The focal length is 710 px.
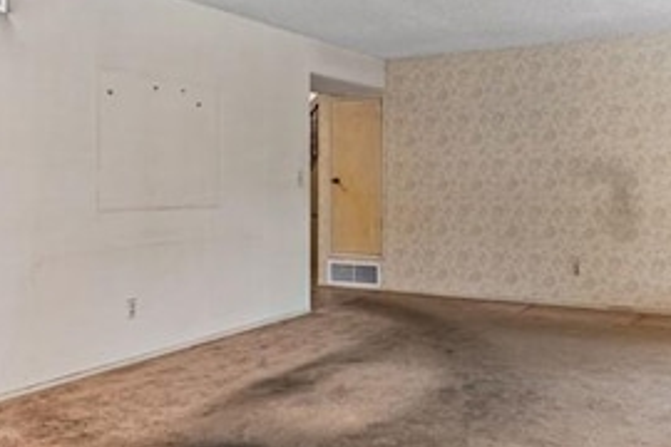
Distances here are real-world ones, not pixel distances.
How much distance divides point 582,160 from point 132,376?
4310 millimetres

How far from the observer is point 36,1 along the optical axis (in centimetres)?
398

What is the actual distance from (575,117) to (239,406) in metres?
4.27

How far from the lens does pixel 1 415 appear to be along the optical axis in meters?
3.63

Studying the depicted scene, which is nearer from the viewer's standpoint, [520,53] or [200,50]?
[200,50]

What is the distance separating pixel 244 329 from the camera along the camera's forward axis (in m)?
5.55

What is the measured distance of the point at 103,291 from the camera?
444 centimetres

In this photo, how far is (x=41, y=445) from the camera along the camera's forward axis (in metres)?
3.22

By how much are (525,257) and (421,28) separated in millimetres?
2420

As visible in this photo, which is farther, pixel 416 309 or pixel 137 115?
pixel 416 309

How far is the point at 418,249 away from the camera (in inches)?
290

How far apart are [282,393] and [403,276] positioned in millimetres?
3710

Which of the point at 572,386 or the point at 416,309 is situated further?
the point at 416,309

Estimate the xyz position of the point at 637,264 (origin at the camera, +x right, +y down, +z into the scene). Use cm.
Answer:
(268, 35, 622)

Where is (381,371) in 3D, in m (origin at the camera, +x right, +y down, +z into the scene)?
(0.29, 0.88, 4.35)

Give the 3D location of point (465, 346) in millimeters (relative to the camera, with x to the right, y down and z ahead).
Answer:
(918, 843, 4968)

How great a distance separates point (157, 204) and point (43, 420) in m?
1.67

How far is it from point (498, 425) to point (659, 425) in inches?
30.2

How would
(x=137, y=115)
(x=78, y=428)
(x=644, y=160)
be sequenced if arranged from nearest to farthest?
(x=78, y=428) → (x=137, y=115) → (x=644, y=160)

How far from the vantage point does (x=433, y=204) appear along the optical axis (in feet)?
23.9

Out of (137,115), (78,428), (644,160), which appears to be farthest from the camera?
(644,160)

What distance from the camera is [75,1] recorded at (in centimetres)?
421

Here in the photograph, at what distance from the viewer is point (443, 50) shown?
6888mm
